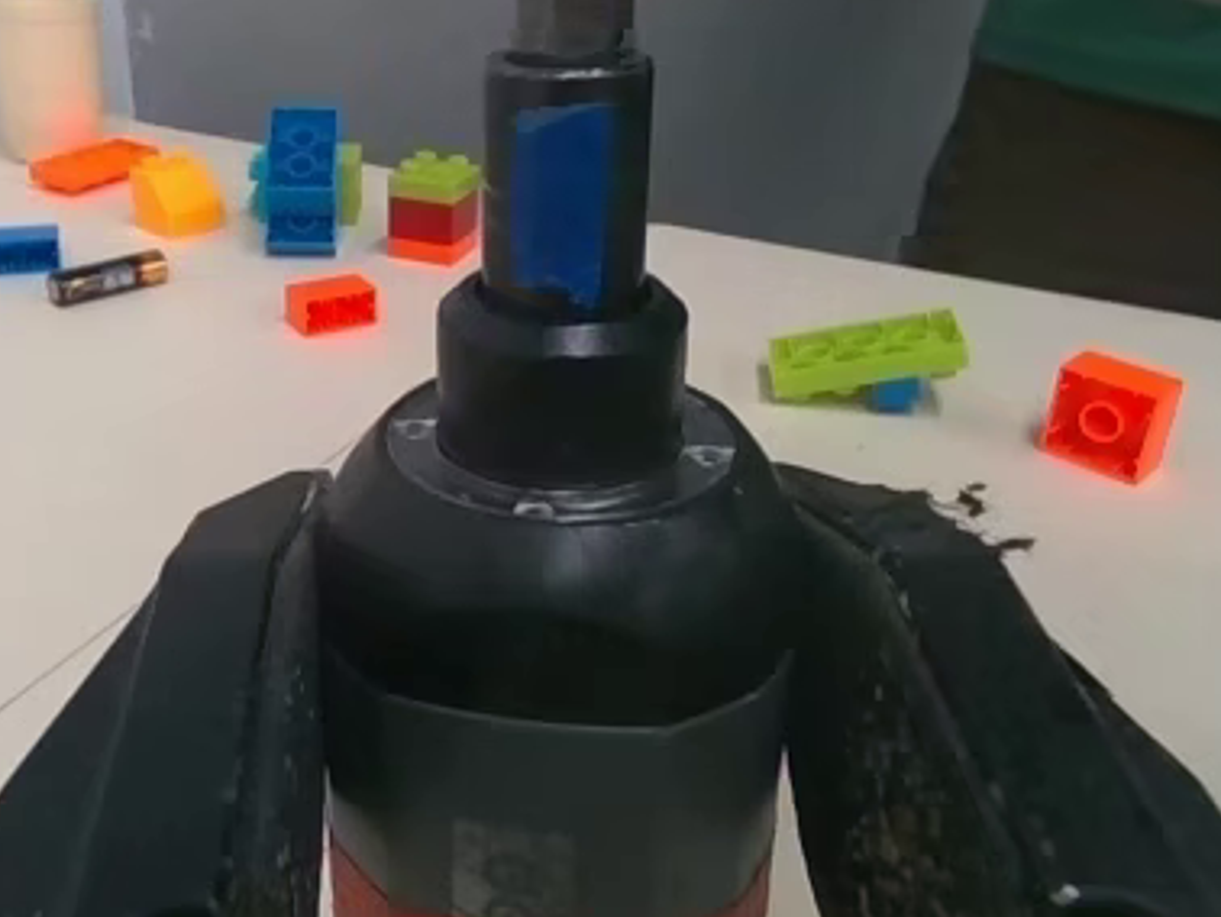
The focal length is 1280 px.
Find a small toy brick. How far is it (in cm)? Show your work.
Position in the image: (1109, 408)
Endpoints: (1095, 469), (1128, 361)
Span in the image = √((1128 - 1095)² + (469 - 361)²) = 113 px
Physical span ≈ 3.5 cm
Distance = focal length · physical span / span in the image = 1280 · 3.5 / 113 = 39.6 cm
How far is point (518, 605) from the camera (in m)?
0.075
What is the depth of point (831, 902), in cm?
8.2
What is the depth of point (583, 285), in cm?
7.6
